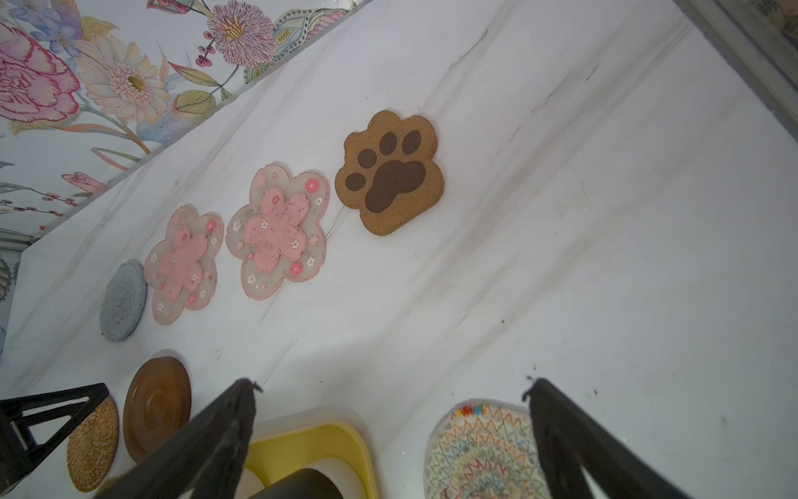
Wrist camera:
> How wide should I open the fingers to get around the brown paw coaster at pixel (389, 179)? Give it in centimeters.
Maybe 11.4 cm.
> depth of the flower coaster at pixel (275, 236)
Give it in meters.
The depth is 0.329 m.
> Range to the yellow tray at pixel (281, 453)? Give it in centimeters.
I'd say 26.2 cm.
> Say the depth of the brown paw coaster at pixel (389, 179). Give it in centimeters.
That's 28.3 cm.
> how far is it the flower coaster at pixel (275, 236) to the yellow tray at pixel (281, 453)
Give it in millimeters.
Roughly 204 mm in a straight line.
